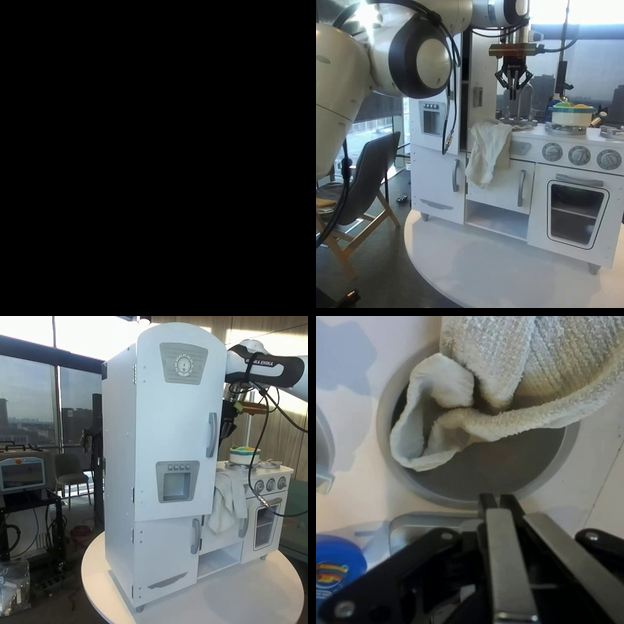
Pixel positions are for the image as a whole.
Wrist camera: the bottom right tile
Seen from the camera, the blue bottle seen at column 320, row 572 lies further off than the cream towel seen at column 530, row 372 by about 6.0 cm.
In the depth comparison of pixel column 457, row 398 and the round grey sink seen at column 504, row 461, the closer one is pixel column 457, row 398.
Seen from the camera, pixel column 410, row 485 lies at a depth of 28.5 cm.
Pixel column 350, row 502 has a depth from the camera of 29.1 cm.
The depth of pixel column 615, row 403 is 25.7 cm.
